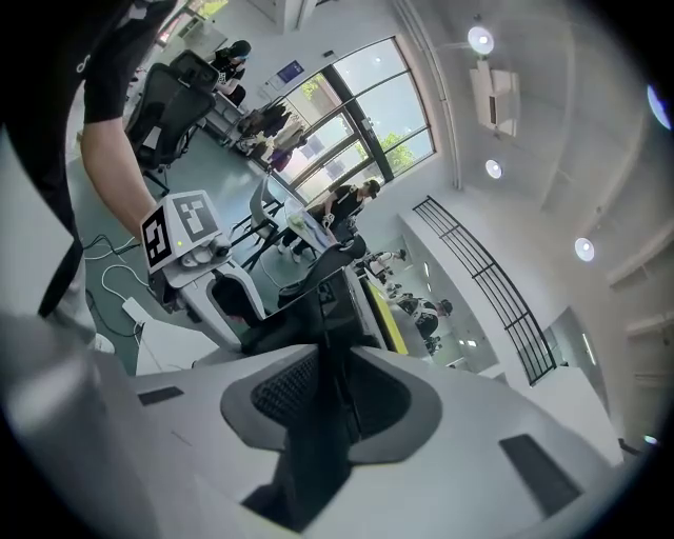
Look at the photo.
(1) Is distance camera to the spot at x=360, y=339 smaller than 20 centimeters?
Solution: Yes
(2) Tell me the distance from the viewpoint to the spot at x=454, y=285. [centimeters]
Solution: 352.9
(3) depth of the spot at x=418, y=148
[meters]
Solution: 3.787
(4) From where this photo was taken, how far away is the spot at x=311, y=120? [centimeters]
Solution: 288.4
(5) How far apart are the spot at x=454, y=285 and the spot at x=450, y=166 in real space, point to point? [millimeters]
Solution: 3816
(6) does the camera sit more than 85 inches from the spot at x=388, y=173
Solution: Yes
